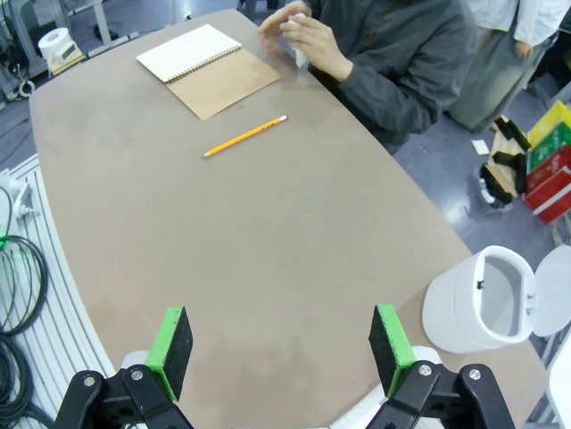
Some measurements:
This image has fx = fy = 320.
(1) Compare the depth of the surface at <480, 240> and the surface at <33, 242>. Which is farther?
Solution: The surface at <480, 240>.
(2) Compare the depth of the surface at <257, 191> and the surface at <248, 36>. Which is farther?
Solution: The surface at <248, 36>.
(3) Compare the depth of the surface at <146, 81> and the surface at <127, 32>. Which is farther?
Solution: The surface at <127, 32>.
